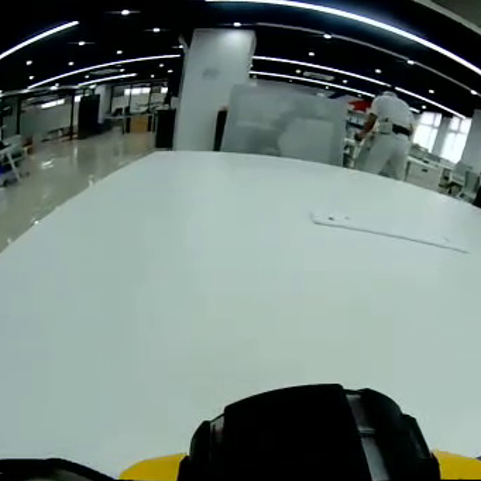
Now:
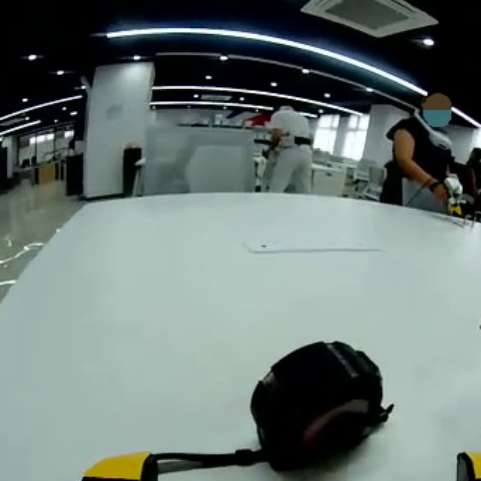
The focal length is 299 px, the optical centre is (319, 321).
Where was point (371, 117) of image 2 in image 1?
[473, 122]
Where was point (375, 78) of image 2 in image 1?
[480, 81]
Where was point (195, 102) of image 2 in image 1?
[297, 77]
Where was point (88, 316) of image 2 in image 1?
[98, 259]
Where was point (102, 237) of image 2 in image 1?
[156, 182]
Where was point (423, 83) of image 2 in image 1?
out of view
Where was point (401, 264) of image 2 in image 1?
out of view
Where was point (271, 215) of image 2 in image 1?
[350, 191]
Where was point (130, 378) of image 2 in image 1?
[103, 339]
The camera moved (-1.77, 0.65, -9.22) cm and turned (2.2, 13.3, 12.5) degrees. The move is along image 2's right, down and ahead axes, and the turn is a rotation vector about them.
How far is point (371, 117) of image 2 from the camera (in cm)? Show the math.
Match in image 1: (473, 122)
Lens distortion: too large to triangulate
Estimated depth ≈ 538.9 cm
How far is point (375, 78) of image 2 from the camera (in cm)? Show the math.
Match in image 1: (480, 81)
Lens distortion: too large to triangulate
Estimated depth ≈ 385.0 cm
